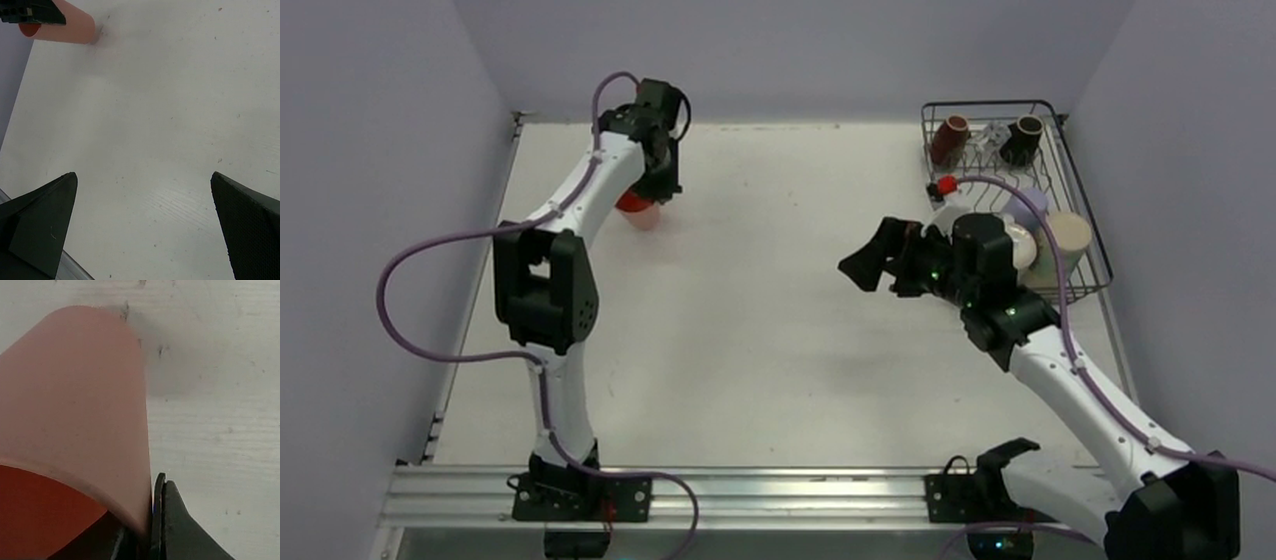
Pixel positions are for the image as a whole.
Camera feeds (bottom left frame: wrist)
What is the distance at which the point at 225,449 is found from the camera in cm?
24.9

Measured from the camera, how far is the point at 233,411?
24.0 cm

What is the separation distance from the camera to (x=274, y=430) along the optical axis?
0.239m

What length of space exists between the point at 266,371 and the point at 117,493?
0.157m

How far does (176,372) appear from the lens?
23.8 centimetres

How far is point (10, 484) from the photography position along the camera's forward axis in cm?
15.8

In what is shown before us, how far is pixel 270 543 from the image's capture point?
0.267m

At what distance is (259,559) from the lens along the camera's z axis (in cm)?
27.3

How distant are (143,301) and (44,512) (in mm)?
130

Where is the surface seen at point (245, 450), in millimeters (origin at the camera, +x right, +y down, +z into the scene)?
(67, 19, 247)

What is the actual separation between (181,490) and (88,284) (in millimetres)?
140

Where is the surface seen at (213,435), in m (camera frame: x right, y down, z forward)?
(0.046, 0.010, 0.248)

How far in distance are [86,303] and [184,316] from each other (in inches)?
2.24

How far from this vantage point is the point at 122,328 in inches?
8.73

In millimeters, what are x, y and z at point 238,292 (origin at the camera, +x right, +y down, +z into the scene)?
(54, -70, 217)

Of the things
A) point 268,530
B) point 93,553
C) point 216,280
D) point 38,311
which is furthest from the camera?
point 268,530

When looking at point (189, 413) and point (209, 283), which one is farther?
point (189, 413)

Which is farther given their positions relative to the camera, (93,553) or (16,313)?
(16,313)

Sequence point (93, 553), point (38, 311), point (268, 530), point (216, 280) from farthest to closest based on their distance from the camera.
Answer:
point (268, 530), point (38, 311), point (216, 280), point (93, 553)

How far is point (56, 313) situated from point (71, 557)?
161 mm

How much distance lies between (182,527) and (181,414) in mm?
152

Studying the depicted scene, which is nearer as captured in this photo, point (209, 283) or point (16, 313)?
point (209, 283)

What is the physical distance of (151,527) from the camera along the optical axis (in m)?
0.110
